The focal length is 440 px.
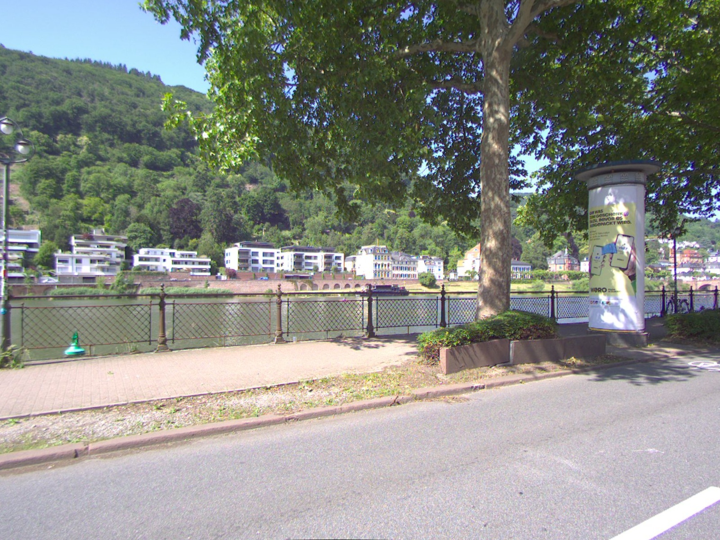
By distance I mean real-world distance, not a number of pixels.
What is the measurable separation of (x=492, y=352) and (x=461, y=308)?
217 inches

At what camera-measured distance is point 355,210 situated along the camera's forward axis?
386 inches

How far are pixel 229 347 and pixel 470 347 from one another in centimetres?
475

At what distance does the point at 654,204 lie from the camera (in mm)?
22936

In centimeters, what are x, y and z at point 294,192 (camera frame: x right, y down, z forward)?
(-147, -168, 994)

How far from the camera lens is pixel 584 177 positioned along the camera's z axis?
11717 millimetres

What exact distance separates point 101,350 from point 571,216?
1844 cm

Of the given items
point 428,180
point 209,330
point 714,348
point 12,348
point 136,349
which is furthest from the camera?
point 428,180

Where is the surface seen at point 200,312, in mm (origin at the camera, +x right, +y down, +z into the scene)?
(-3317, 851, 9067)

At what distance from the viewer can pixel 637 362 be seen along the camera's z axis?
8705mm

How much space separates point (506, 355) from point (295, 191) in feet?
18.0

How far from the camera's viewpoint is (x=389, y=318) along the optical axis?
1174cm

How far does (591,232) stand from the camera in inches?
453

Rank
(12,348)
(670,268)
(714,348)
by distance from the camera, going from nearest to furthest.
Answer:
1. (12,348)
2. (714,348)
3. (670,268)

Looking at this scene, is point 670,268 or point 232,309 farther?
point 670,268

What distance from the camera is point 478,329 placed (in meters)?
7.71

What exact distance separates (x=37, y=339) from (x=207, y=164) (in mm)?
4214

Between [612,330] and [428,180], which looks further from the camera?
[428,180]

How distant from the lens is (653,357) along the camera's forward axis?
9.30m

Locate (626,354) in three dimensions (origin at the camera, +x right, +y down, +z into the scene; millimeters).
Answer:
(5445, 1665, 9286)

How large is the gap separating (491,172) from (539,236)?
53.2 feet

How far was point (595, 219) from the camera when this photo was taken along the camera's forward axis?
11328 millimetres

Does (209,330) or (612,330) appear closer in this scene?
(209,330)
